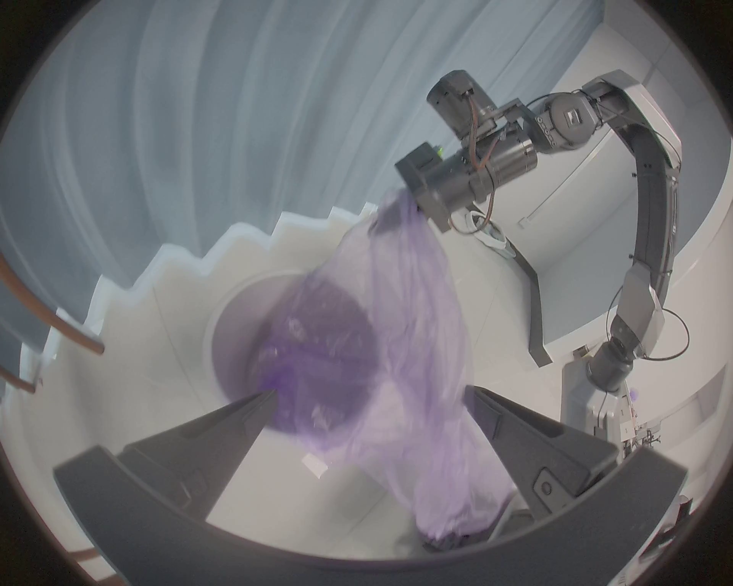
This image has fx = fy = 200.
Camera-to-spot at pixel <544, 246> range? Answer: 1.478 m
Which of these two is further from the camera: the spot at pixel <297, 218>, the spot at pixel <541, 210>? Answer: The spot at pixel <541, 210>
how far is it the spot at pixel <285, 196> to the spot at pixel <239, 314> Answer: 0.449 m
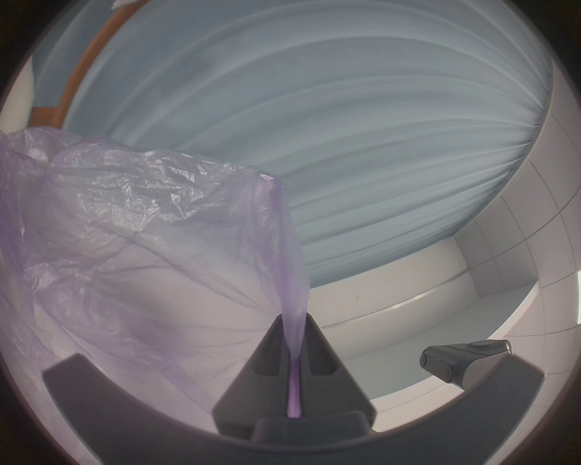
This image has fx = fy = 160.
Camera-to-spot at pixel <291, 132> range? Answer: 0.321 m
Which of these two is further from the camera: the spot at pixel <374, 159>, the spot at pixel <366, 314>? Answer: The spot at pixel <366, 314>
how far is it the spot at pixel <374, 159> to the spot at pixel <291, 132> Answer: 0.315 m
